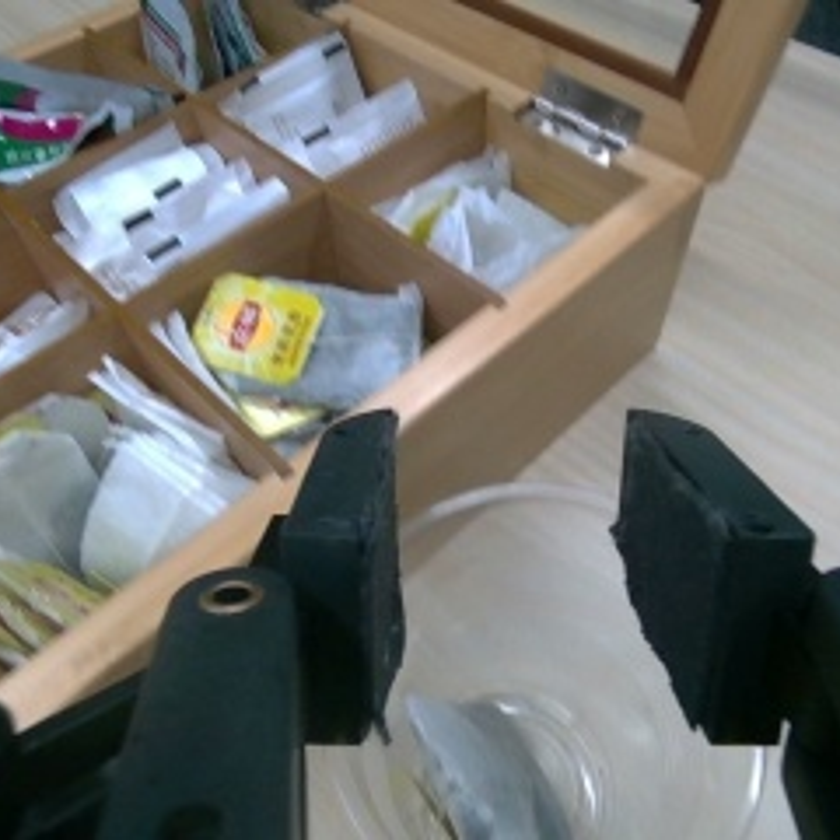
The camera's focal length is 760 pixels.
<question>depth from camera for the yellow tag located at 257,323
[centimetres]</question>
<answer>Looks like 20.8 cm.</answer>
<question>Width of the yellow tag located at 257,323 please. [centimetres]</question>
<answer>It's about 3.2 cm across.</answer>
